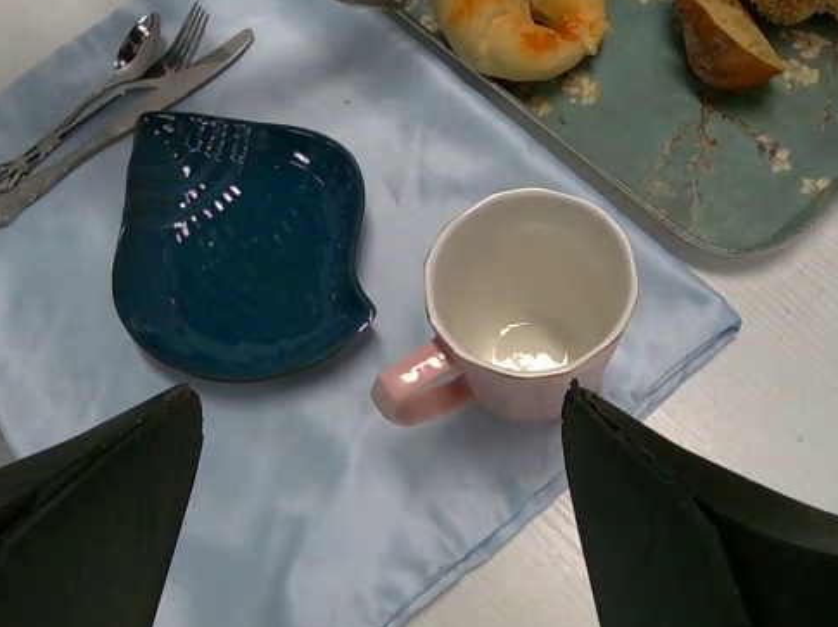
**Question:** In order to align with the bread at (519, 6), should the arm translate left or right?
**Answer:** Right.

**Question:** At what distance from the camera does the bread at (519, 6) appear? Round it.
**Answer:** ~16 in.

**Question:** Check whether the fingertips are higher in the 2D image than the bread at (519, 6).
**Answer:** No.

